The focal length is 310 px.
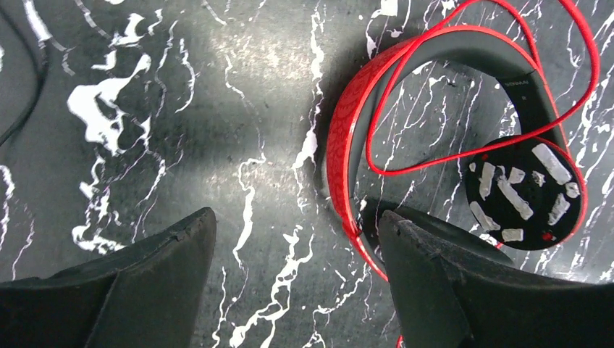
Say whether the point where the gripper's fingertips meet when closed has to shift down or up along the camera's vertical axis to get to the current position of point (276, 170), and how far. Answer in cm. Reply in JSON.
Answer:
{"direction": "up", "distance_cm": 2.3}

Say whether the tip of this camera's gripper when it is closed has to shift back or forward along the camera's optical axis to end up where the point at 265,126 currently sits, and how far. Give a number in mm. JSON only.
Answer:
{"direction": "forward", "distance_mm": 53}

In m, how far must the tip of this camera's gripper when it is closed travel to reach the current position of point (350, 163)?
0.055

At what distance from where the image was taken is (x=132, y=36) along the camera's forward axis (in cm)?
16.3

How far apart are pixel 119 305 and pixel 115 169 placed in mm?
134

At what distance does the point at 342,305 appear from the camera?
279 millimetres

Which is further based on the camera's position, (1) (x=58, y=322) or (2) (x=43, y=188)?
(2) (x=43, y=188)

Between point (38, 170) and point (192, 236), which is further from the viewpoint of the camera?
point (38, 170)

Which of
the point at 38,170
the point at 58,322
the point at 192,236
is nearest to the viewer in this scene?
the point at 58,322

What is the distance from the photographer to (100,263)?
3.22 inches

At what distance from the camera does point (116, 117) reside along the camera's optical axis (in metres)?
0.173

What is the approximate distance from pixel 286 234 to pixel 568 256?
1.212 feet

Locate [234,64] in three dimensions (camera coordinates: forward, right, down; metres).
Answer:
(0.184, -0.040, -0.066)

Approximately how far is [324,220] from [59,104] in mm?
180

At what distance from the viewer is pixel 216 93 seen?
187 millimetres

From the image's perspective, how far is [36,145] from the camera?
16.6 cm

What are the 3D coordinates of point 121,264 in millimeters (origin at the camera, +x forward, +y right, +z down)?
(80, -47, 23)

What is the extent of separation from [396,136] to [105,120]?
0.632 ft

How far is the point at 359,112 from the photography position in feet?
0.583

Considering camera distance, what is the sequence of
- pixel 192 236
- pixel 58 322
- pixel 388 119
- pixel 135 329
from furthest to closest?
pixel 388 119 > pixel 192 236 > pixel 135 329 > pixel 58 322

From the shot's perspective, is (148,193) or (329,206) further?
(329,206)

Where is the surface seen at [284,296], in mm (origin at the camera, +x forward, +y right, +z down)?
(255, -14, 98)

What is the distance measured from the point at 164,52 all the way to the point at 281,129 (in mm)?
81

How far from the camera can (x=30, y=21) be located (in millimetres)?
148

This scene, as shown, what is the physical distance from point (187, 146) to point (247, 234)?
76 mm

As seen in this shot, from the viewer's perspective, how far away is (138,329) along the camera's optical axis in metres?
0.080

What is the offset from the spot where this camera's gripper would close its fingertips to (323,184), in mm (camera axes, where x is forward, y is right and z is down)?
(82, 18, -12)
